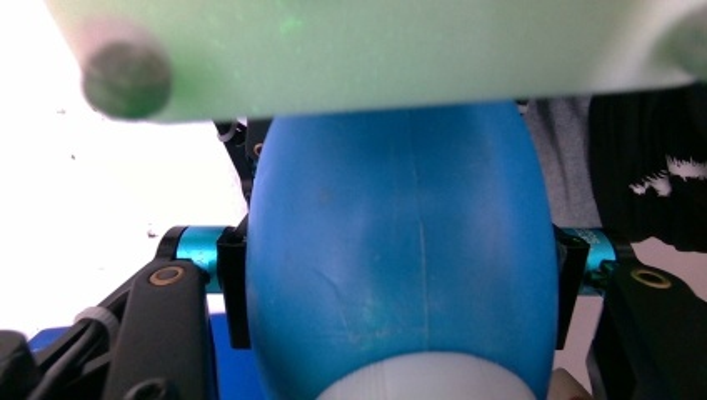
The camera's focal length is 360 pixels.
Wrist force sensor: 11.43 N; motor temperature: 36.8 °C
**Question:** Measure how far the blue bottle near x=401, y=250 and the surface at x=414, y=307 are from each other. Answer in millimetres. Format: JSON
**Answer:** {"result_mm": 9}

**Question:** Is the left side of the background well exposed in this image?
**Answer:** No, it's overexposed.

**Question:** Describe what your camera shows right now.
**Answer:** A large, smooth, rounded blue object with a pale cap-like part at the bottom of the view sits between two black gripper fingers. A translucent pale green piece crosses the top of the picture, and the left background is bright white. Dark and grey material, which looks like fabric, is visible at the upper right.

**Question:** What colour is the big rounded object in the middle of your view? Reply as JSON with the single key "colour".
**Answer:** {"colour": "blue"}

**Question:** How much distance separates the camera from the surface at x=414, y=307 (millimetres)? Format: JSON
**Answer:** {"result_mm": 60}

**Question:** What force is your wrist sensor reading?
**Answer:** 11.43 N

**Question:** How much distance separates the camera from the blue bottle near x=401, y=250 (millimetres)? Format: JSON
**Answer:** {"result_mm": 62}

